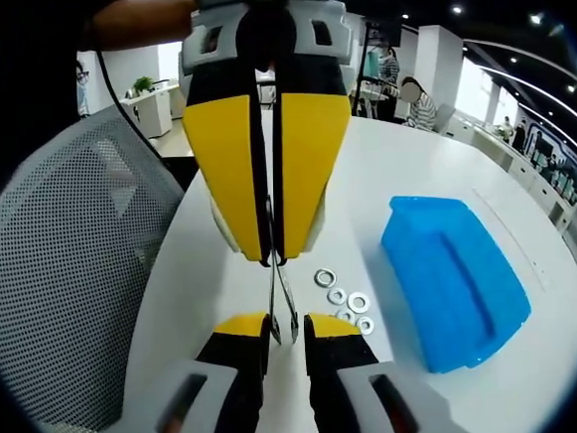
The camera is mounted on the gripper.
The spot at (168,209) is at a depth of 242 millimeters.
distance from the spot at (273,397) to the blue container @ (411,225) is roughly 166 millimeters
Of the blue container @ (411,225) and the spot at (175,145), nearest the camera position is the blue container @ (411,225).
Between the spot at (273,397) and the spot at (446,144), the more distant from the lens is the spot at (446,144).
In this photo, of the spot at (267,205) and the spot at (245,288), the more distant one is the spot at (245,288).
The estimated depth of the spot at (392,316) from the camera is 146 millimeters.
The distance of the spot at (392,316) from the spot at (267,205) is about 155 millimeters.
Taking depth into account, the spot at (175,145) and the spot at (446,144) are 2717 millimeters apart.
